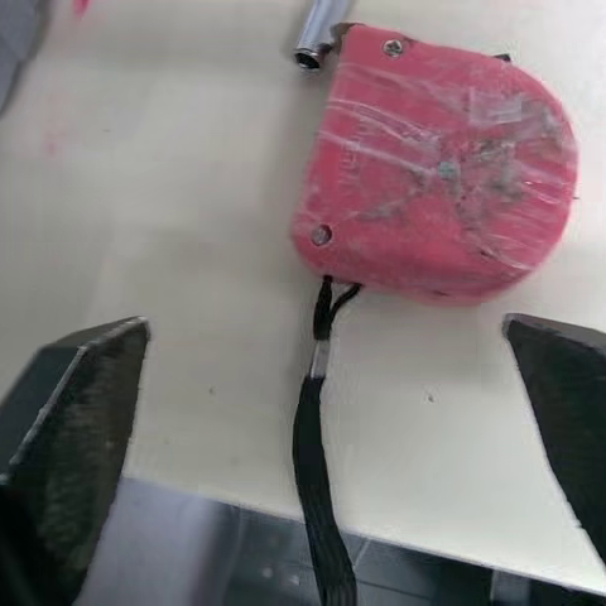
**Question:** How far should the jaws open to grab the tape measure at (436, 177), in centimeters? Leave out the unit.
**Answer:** 5.6

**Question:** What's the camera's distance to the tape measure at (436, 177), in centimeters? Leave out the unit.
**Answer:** 10.7

